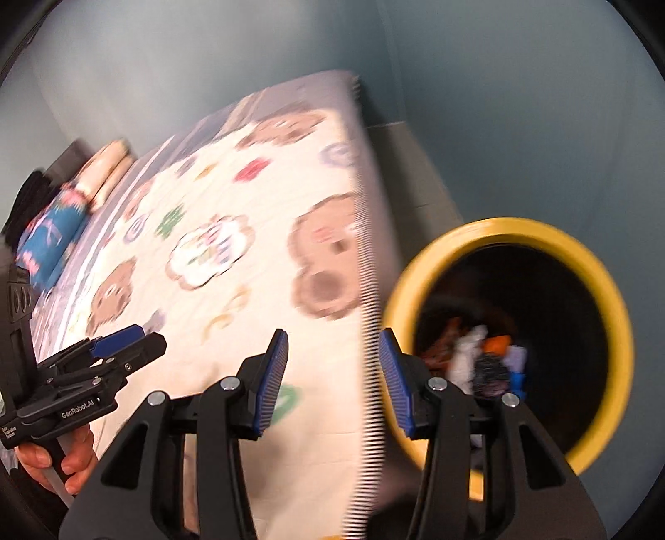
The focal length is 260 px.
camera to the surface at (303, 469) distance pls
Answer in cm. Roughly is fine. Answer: From the lens, the surface at (303, 469) is about 16 centimeters away.
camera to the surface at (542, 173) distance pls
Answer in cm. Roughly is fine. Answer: From the lens, the surface at (542, 173) is about 34 centimeters away.
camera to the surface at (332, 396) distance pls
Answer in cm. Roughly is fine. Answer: From the lens, the surface at (332, 396) is about 20 centimeters away.
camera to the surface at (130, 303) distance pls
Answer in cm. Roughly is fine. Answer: From the lens, the surface at (130, 303) is about 39 centimeters away.
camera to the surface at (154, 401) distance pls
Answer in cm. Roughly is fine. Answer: From the lens, the surface at (154, 401) is about 6 centimeters away.
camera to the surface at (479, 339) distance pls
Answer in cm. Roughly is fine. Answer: From the lens, the surface at (479, 339) is about 32 centimeters away.
